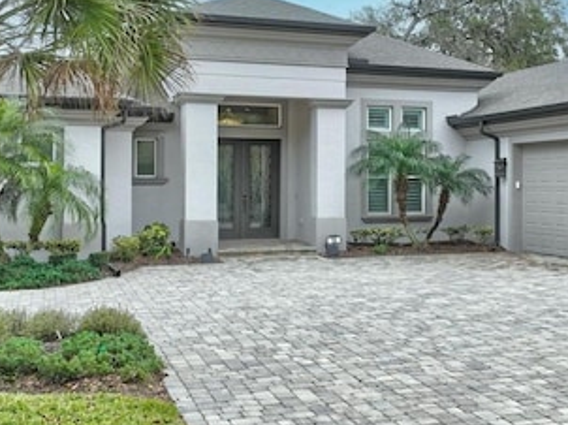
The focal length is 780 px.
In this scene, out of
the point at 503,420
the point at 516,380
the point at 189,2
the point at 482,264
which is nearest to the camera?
the point at 503,420

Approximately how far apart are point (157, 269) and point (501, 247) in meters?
7.68

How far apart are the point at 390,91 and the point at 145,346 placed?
11777 mm

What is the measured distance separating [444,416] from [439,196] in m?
12.5

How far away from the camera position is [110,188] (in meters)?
16.0

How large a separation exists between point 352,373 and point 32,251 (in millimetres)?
9228

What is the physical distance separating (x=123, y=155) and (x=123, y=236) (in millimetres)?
1623

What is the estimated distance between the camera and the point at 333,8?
116ft

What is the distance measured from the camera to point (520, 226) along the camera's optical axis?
16.8 m

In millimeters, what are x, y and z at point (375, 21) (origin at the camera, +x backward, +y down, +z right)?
(-34647, -8608, 4111)

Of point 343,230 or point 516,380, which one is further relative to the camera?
point 343,230

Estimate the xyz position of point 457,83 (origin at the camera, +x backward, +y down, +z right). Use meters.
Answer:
(-18.19, -3.08, 4.15)

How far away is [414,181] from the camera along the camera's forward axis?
17.7m

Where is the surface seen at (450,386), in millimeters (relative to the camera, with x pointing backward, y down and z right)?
(-6225, 1395, 1339)

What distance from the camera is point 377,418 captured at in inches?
216

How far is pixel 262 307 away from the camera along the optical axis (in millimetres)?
10080

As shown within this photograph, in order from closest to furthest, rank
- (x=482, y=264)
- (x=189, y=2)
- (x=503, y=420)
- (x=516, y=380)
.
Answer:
(x=503, y=420)
(x=516, y=380)
(x=189, y=2)
(x=482, y=264)

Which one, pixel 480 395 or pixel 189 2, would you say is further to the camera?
pixel 189 2

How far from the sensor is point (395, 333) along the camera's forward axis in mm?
8289

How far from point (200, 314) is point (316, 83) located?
7.71 metres

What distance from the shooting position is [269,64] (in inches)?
625

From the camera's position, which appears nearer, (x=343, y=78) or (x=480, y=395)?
(x=480, y=395)

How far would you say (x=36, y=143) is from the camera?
13.4m
